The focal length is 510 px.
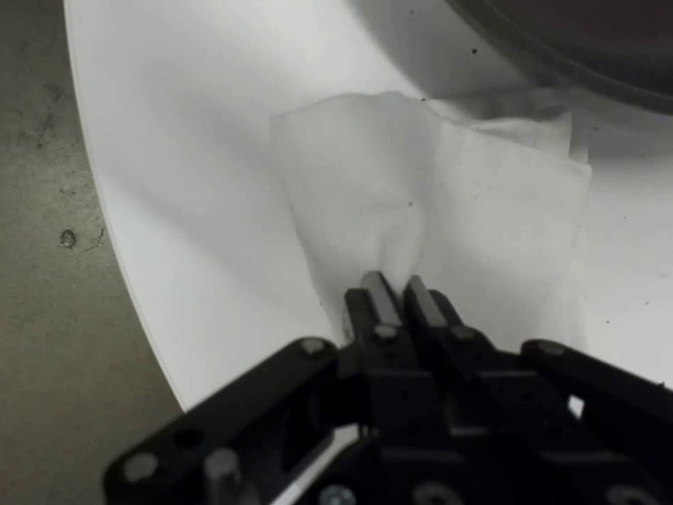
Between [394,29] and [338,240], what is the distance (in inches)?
4.90

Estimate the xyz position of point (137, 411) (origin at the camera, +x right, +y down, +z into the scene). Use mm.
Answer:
(-397, 318, 1000)

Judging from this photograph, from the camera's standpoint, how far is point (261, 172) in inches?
9.40

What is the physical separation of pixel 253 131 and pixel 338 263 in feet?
0.324

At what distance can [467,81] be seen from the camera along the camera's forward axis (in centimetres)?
24.7

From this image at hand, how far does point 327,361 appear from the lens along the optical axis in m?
0.115

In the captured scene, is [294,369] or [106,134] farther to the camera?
[106,134]

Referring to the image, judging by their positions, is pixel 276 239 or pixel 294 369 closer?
pixel 294 369

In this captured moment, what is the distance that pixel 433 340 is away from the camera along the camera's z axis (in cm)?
13.4

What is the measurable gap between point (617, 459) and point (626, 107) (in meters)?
0.223

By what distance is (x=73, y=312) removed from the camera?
0.945m

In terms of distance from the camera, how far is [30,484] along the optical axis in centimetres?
98.2

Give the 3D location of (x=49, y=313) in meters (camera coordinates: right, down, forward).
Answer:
(-0.545, 0.117, 0.937)

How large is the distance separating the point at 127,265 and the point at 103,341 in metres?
0.826

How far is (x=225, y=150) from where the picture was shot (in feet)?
0.769

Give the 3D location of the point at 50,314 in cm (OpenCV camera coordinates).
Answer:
(-54.4, 11.8, 93.8)

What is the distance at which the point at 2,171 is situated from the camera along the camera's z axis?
0.884 meters

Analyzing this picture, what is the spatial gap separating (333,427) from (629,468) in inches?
2.45

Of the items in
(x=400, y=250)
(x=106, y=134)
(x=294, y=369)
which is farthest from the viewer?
(x=106, y=134)

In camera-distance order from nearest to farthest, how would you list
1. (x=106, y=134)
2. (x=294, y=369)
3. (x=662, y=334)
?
1. (x=294, y=369)
2. (x=106, y=134)
3. (x=662, y=334)

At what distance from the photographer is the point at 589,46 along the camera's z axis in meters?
0.243

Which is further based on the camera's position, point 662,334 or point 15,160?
point 15,160

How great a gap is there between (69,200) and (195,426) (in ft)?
3.121
